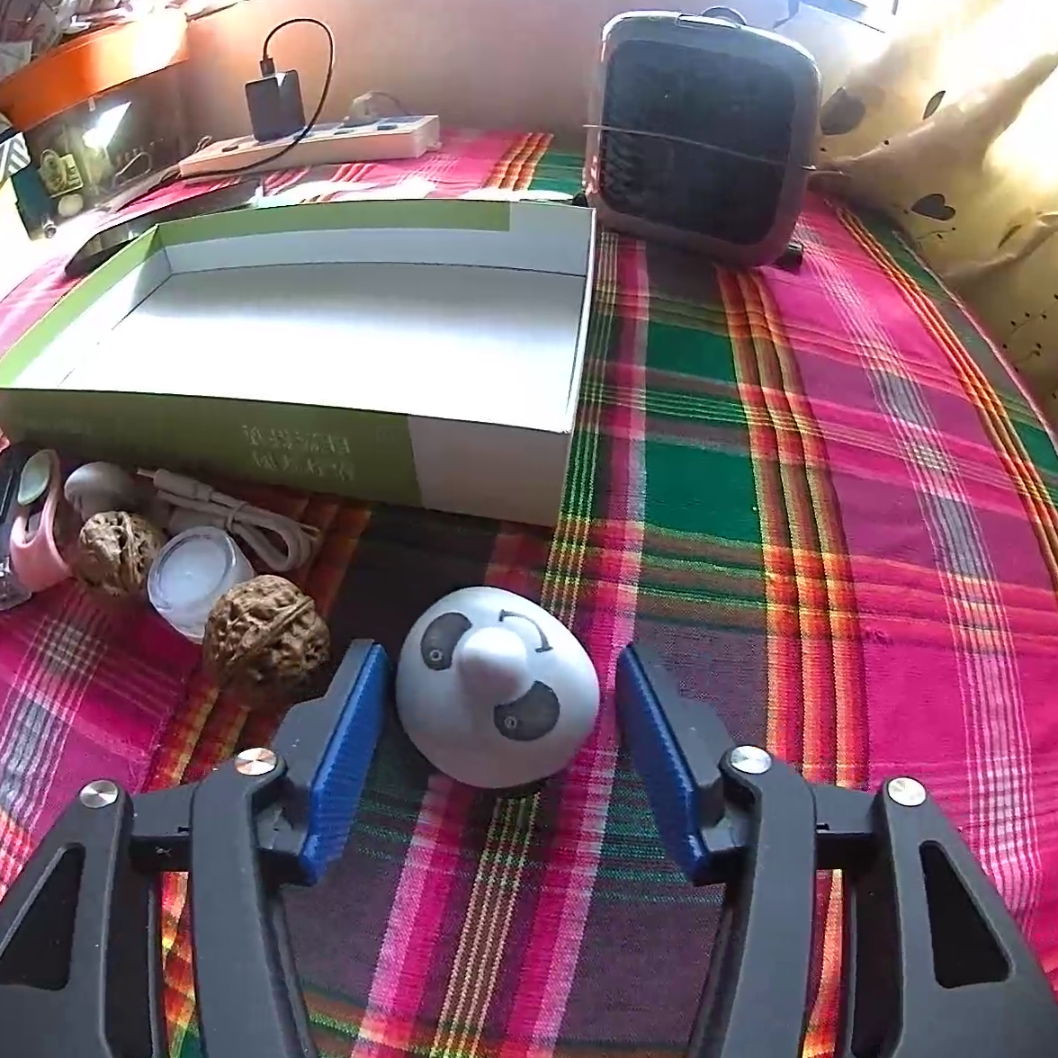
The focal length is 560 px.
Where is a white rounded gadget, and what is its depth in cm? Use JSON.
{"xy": [497, 688], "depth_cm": 9.6}
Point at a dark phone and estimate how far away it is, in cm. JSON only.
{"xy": [107, 241], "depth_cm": 30.2}
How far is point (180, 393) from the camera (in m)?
0.134
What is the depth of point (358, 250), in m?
0.240
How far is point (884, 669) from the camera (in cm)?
12.0
